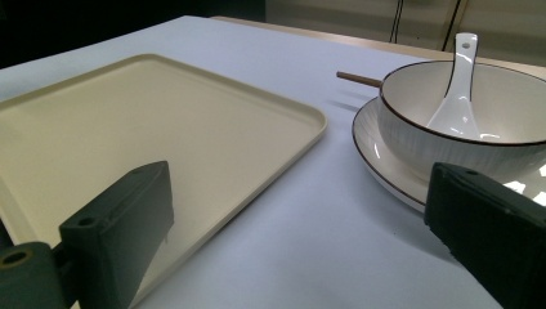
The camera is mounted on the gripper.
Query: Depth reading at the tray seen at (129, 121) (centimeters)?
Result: In this image, the depth of the tray seen at (129, 121) is roughly 33 cm.
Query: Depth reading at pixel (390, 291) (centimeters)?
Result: In this image, the depth of pixel (390, 291) is roughly 16 cm.
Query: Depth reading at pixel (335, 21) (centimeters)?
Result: In this image, the depth of pixel (335, 21) is roughly 161 cm.
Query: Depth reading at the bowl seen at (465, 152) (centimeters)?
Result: In this image, the depth of the bowl seen at (465, 152) is roughly 16 cm.
